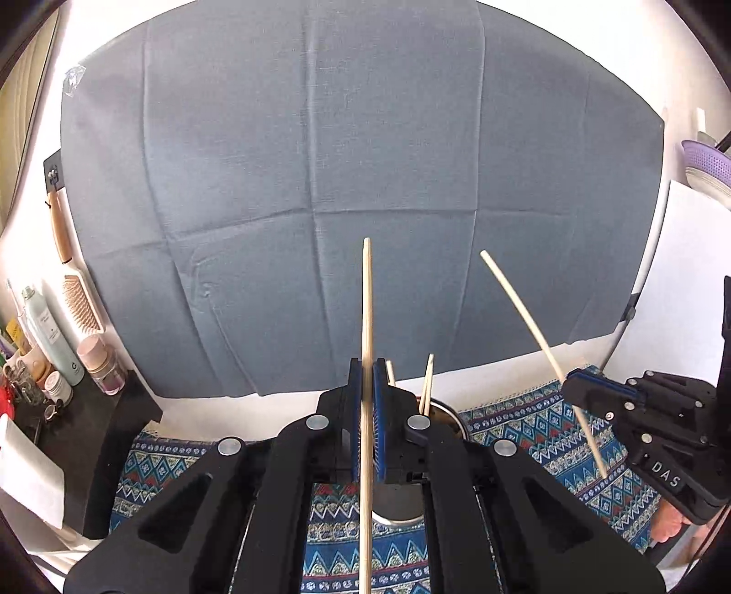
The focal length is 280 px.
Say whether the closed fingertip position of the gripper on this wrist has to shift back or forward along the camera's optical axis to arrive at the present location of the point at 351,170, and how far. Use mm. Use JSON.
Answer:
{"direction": "forward", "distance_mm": 159}

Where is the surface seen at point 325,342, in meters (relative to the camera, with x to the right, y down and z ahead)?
(-0.059, 0.065, 0.410)

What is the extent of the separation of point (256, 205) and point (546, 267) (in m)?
0.450

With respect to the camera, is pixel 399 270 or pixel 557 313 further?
pixel 557 313

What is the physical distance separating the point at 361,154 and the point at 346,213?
7.0 centimetres

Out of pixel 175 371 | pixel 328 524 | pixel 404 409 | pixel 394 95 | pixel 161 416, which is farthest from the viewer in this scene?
pixel 161 416

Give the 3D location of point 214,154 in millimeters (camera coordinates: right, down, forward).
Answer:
(-167, -159, 251)

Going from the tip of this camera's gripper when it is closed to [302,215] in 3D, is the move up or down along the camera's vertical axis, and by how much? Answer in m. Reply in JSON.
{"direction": "up", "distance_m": 0.129}

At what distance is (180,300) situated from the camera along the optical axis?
33.6 cm

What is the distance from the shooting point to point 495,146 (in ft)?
0.961

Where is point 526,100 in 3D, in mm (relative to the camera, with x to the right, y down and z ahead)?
(215, -262, 259)

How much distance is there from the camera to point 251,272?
33.3 centimetres

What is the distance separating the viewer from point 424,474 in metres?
0.063

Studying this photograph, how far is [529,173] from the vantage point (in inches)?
12.46

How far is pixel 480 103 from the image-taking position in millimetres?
261

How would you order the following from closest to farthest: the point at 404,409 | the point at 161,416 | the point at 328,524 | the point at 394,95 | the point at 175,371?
the point at 404,409 → the point at 394,95 → the point at 328,524 → the point at 175,371 → the point at 161,416

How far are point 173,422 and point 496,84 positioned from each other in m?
0.786

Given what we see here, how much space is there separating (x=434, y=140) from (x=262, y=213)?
21.5 centimetres

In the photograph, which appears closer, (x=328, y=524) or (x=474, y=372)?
(x=328, y=524)

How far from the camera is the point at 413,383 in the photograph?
0.492m

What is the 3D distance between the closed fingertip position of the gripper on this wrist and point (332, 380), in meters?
0.353

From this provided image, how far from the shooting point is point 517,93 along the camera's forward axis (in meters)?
0.253

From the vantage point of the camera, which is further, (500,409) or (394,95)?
(500,409)

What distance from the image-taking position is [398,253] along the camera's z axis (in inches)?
13.82

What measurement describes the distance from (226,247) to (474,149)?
328 mm

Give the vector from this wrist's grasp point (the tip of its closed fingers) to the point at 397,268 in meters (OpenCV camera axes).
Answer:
(0.043, -0.073, 0.232)

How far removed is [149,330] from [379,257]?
0.378 meters
